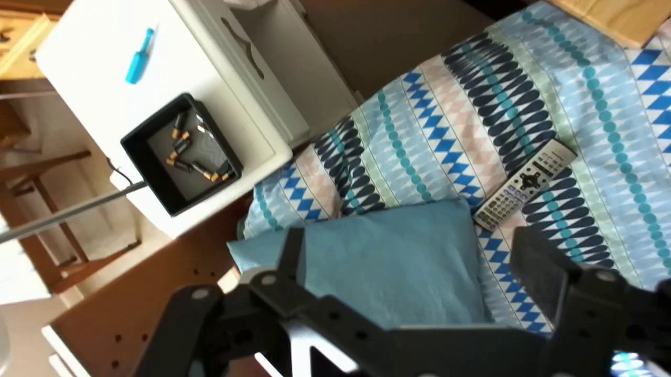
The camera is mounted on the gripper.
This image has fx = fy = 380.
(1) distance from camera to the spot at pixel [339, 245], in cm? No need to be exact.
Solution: 71 centimetres.
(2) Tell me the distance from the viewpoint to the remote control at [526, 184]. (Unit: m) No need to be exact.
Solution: 0.63 metres.
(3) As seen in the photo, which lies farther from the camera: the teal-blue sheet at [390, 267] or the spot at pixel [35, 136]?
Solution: The spot at pixel [35, 136].
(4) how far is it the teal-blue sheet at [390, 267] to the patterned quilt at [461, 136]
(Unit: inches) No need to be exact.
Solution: 10 inches.
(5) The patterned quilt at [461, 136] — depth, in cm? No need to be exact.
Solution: 66 centimetres.
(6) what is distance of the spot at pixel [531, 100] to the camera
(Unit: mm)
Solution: 650 millimetres.
